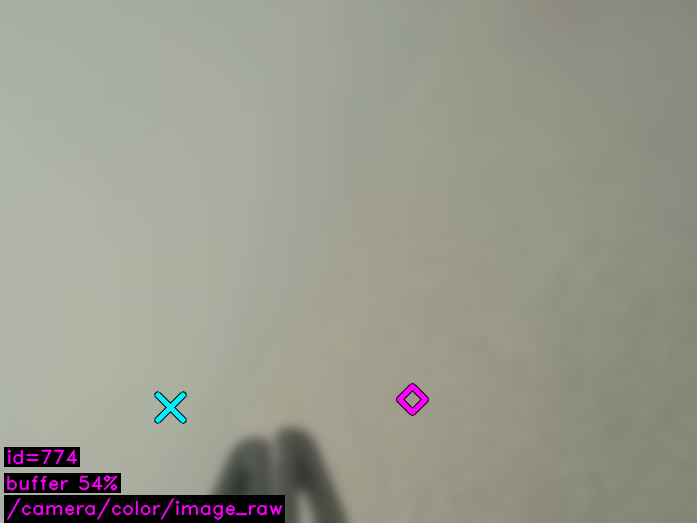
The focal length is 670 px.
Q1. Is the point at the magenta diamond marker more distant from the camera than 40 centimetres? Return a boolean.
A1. false

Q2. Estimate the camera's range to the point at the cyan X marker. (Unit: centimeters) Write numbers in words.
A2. eighty-eight centimetres

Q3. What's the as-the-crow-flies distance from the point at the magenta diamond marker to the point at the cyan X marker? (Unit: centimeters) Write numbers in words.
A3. sixty-seven centimetres

